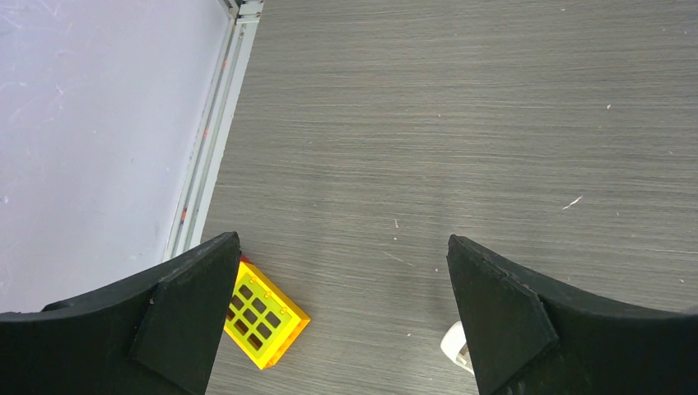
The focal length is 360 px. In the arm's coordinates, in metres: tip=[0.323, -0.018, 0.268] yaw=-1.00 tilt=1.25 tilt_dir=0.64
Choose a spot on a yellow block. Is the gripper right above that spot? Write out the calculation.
Yellow block: at (267, 321)
Spot straight below the gripper: (390, 298)
Offset right in the picture ≈ -0.125 m
Offset up in the picture ≈ -0.023 m
Picture right, in the arm's axes = (cos(yaw), sin(yaw)) = (cos(-1.00), sin(-1.00)) = (0.540, -0.841)
Picture up, in the arm's axes = (-sin(yaw), cos(yaw)) = (0.841, 0.540)
Move = offset right * picture right + offset up * picture up = -0.125 * (0.540, -0.841) + (-0.023) * (0.841, 0.540) = (-0.087, 0.093) m
New position = tip + move = (0.323, -0.018) + (-0.087, 0.093) = (0.236, 0.075) m
Distance to move = sqrt((-0.087)^2 + 0.093^2) = 0.127 m
Lined up (within 0.02 m)? 0.127 >= 0.02, so no
